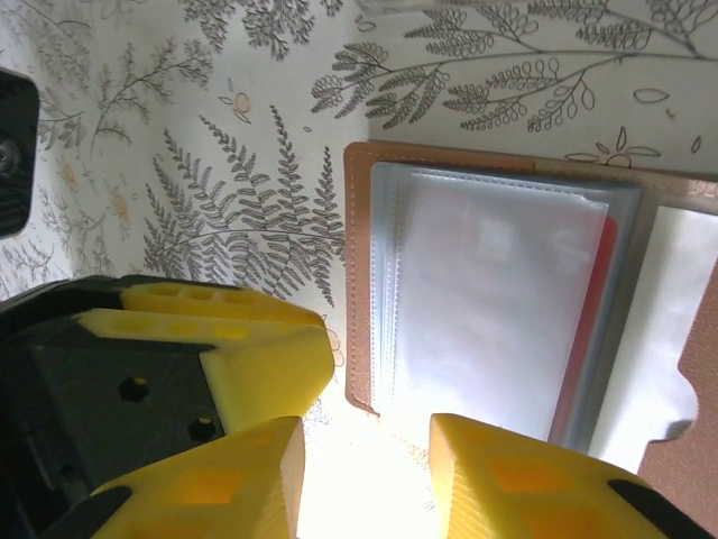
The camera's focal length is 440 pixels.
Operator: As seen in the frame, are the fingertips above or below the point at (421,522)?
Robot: above
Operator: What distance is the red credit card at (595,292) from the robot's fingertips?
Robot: 6.3 centimetres
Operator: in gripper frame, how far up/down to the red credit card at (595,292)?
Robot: up: 2.3 centimetres
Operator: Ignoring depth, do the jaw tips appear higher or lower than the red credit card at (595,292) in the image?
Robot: lower
